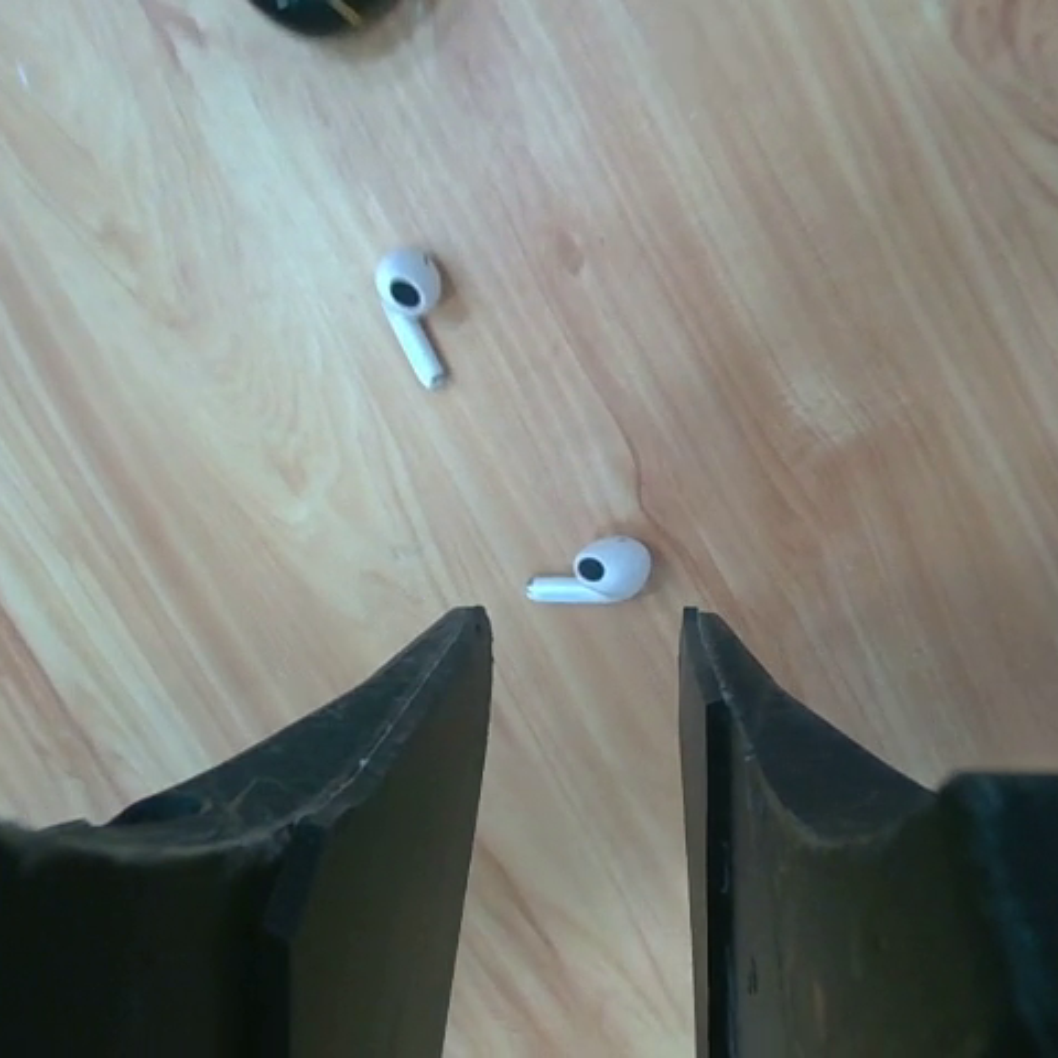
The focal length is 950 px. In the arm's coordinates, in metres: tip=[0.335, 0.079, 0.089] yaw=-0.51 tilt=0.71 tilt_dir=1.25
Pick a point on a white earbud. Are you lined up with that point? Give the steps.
White earbud: at (609, 578)
Going straight down, the gripper lands at: (637, 543)
Offset right in the image ~ -0.006 m
Offset up in the image ~ -0.007 m
Image right, in the arm's axes = (cos(yaw), sin(yaw)) = (cos(-0.51), sin(-0.51)) = (0.873, -0.488)
Image up, in the arm's axes = (-sin(yaw), cos(yaw)) = (0.488, 0.873)
Move = offset right * image right + offset up * image up = -0.006 * (0.873, -0.488) + (-0.007) * (0.488, 0.873) = (-0.009, -0.003) m
Target = tip + move = (0.335, 0.079) + (-0.009, -0.003) = (0.326, 0.076) m
Distance to move = sqrt((-0.009)**2 + (-0.003)**2) = 0.009 m
Lined up (within 0.02 m)? 0.009 < 0.02, so yes
